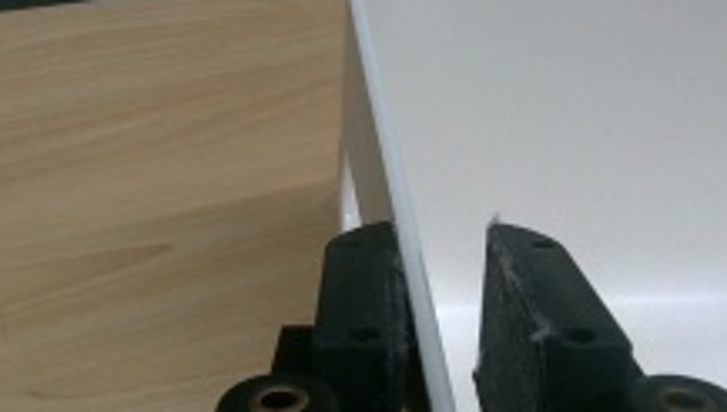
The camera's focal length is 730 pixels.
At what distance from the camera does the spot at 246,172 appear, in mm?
316 mm

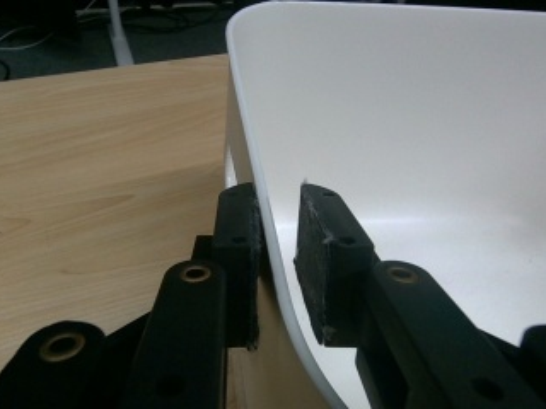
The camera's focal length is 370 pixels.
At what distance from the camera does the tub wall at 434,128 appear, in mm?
248 mm

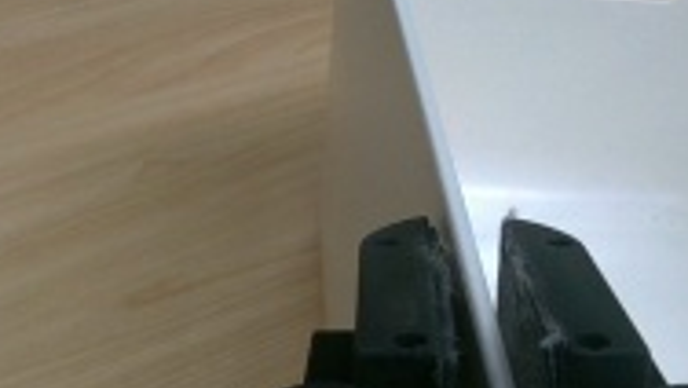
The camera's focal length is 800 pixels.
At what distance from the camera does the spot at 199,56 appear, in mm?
380 mm

